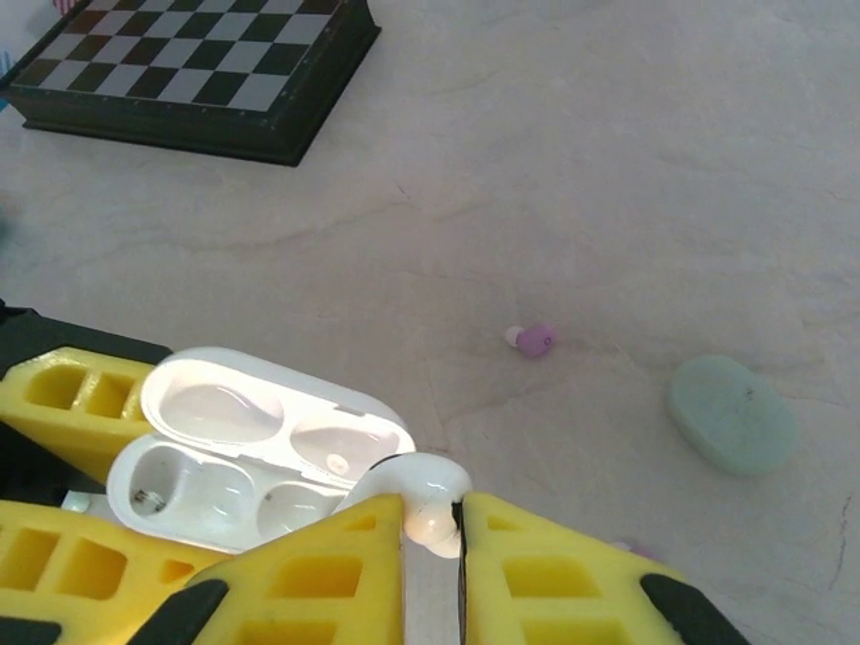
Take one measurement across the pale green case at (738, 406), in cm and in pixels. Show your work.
Physical span ≈ 4.5 cm
Edge pixels: (697, 448), (764, 380)
Span in the image = √((764 - 697)² + (448 - 380)²) = 95 px
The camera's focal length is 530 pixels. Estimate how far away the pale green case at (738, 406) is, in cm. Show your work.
Distance from the camera = focal length · physical span / span in the image = 530 · 4.5 / 95 = 25.1 cm
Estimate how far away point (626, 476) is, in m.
0.266
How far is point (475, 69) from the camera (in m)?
0.443
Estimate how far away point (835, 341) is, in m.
0.275
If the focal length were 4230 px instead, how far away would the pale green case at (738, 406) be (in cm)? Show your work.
Distance from the camera = focal length · physical span / span in the image = 4230 · 4.5 / 95 = 200.4 cm
